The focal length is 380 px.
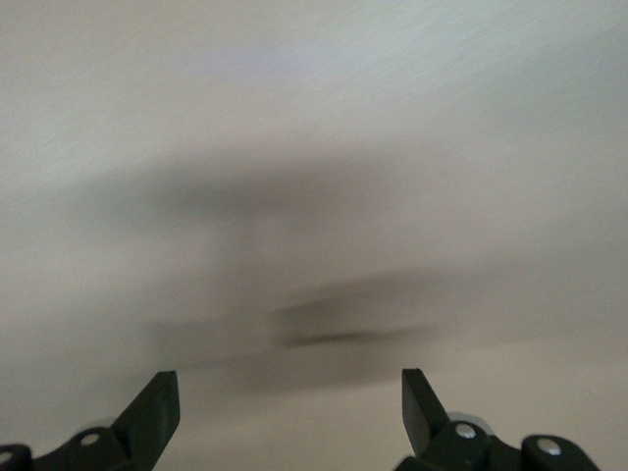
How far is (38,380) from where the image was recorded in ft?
0.68

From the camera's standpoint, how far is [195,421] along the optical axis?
0.21 meters

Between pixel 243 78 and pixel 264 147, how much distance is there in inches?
1.11

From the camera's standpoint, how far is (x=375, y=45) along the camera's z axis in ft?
0.48

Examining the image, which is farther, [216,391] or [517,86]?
[216,391]

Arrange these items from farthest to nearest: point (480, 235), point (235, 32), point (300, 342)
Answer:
point (300, 342)
point (480, 235)
point (235, 32)

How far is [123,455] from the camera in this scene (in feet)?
0.30

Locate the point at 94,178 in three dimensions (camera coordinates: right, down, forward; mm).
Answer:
(-99, -26, 168)

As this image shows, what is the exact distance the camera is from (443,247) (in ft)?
0.56

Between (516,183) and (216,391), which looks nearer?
(516,183)

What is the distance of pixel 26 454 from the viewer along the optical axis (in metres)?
0.10

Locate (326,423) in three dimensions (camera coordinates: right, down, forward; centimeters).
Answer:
(0.5, 10.1, 20.4)

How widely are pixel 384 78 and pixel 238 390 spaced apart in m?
0.17

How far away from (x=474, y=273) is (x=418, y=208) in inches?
1.62

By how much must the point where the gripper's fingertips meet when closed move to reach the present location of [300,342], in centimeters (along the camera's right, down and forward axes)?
(0.3, -0.7, 2.7)

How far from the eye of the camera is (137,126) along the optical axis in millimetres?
160

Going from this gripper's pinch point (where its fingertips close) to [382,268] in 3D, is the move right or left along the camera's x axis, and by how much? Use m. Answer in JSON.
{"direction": "right", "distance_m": 0.041}

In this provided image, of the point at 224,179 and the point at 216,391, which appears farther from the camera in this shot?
the point at 216,391

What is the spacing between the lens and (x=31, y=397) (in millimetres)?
211

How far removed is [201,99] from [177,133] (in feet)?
0.06

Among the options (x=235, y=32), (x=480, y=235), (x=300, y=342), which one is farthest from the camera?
(x=300, y=342)

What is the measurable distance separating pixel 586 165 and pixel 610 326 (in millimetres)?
80

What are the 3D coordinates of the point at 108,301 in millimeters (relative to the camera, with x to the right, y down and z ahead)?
(-104, 32, 188)

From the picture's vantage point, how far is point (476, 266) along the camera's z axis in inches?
6.80

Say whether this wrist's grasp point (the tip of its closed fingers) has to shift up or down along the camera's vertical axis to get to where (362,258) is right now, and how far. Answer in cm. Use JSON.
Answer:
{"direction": "up", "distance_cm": 5.0}

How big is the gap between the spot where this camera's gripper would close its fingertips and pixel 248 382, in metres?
0.05

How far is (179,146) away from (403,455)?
7.80 inches
